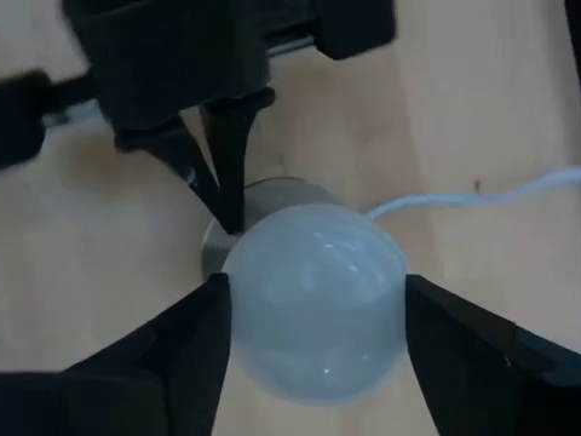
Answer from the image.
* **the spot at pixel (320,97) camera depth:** 24.3 centimetres
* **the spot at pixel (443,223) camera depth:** 25.6 centimetres
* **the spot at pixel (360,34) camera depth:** 15.6 centimetres
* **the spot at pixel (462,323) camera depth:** 7.5 centimetres
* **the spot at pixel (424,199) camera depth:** 25.4 centimetres
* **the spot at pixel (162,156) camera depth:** 16.4 centimetres
